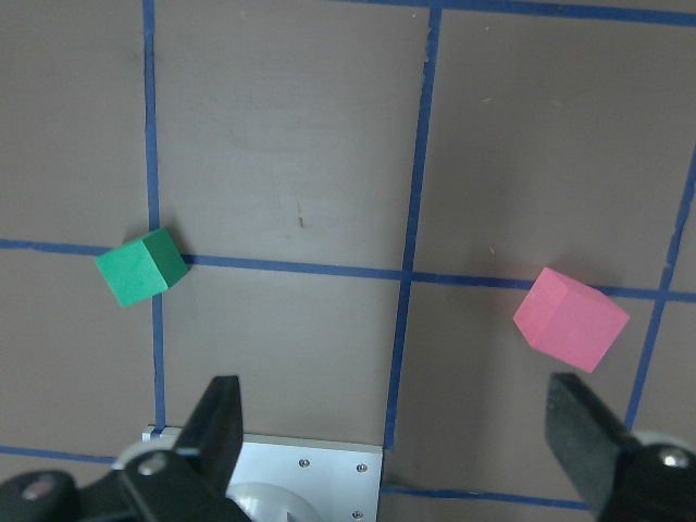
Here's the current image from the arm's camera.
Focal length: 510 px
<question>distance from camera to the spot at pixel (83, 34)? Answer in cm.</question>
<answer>Maybe 42.8 cm.</answer>
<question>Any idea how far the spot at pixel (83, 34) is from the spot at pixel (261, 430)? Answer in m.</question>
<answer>My estimate is 0.406 m.</answer>
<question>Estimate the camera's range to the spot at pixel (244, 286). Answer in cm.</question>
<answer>About 48.7 cm.</answer>
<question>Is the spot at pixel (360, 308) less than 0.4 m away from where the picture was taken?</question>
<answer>no</answer>
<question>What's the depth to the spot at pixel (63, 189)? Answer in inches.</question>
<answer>About 18.4 in from the camera.</answer>
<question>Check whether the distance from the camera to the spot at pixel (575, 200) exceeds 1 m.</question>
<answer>no</answer>
